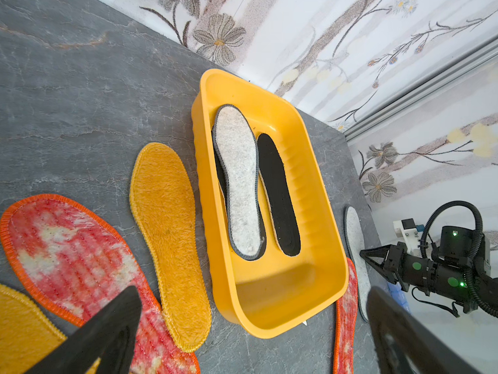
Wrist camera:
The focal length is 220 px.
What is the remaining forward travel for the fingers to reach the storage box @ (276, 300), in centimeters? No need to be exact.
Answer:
15 cm ahead.
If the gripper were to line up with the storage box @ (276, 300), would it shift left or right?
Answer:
Right, I think.
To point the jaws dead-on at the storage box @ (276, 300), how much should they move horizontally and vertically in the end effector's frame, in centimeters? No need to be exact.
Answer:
Move 3 cm to the right and 22 cm down.
